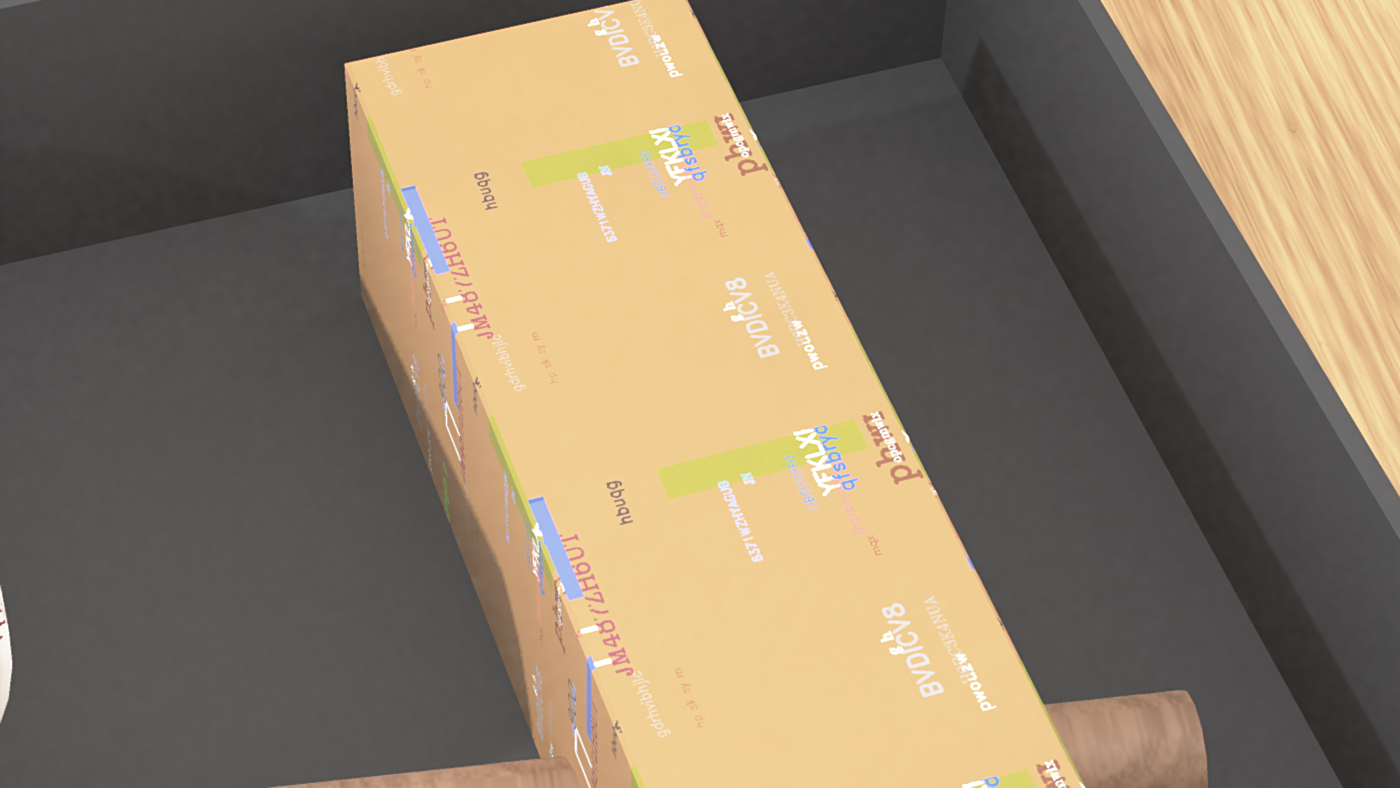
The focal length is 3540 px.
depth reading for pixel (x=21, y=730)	68.1 centimetres.
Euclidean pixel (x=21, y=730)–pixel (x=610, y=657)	13.7 centimetres.
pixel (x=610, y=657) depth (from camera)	60.9 centimetres.
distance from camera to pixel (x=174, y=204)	76.5 centimetres.
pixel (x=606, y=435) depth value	64.2 centimetres.
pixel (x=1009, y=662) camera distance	61.1 centimetres.
